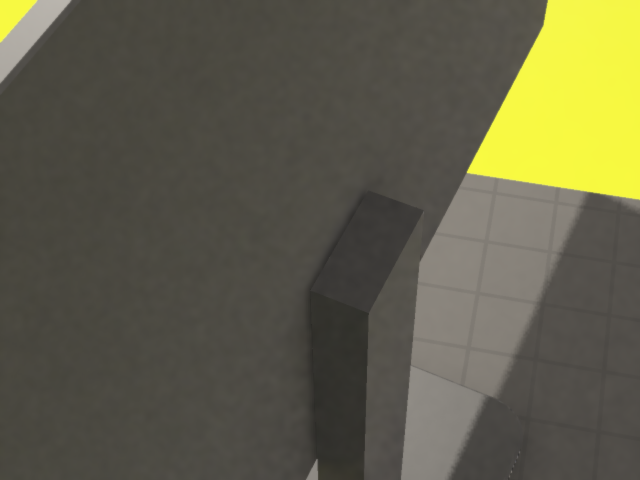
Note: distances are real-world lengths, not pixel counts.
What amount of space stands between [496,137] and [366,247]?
1.290 m

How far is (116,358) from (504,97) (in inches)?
18.03

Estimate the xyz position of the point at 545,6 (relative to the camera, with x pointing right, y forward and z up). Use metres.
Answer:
(0.140, 0.759, 0.145)

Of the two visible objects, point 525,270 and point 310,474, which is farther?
point 525,270

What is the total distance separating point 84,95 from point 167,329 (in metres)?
0.109

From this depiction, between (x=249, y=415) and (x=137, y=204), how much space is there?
0.583 ft

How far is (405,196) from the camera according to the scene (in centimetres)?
58.1

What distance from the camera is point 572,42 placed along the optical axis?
1.858 m

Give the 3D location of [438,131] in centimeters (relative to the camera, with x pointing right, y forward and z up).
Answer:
(5.8, 59.8, 5.3)

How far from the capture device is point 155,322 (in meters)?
0.343

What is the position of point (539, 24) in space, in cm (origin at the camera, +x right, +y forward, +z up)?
(13.7, 76.1, 13.4)

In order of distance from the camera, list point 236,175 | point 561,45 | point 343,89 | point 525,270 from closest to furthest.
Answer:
point 236,175 → point 343,89 → point 525,270 → point 561,45

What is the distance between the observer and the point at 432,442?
0.735 meters

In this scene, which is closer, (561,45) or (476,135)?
(476,135)

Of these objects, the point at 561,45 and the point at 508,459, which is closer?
the point at 508,459

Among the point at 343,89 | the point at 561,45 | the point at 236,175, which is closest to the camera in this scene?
the point at 236,175

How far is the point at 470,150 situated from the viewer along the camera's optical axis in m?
0.694

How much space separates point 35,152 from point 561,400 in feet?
1.854

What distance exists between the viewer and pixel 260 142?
1.217ft

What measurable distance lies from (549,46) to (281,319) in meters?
1.477

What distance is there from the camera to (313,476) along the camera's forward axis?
0.723 meters

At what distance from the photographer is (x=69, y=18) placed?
24.4cm

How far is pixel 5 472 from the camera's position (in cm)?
28.8
